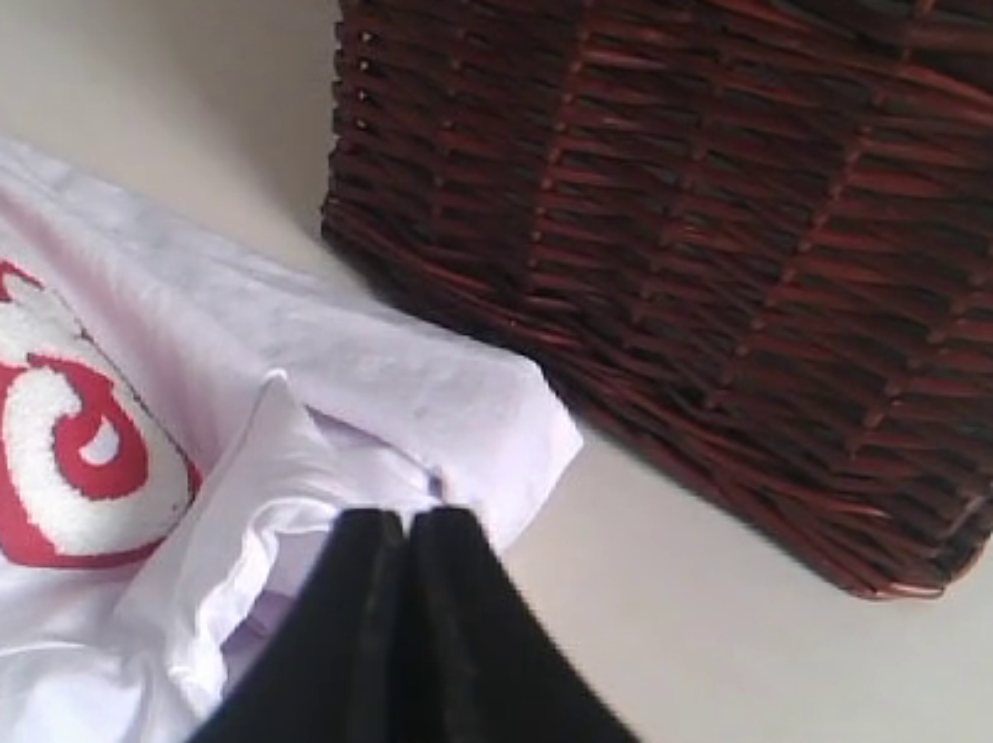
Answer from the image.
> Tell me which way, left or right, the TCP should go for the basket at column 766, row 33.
right
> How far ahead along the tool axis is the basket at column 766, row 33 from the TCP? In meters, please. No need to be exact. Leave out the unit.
0.22
